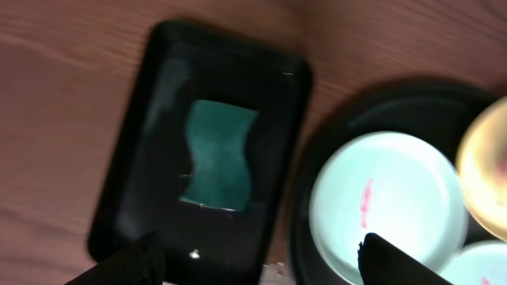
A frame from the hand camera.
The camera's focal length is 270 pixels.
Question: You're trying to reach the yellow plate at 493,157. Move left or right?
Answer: Right

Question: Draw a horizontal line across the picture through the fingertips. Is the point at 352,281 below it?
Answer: Yes

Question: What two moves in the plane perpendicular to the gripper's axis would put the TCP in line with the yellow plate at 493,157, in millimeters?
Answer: 283 mm right, 82 mm down

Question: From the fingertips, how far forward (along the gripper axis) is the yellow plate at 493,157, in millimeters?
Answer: 223 mm

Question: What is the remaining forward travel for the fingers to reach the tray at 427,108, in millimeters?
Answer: 261 mm

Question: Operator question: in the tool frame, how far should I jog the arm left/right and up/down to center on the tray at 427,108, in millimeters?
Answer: 209 mm right, 32 mm down

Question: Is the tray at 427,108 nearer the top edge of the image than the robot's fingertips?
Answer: Yes

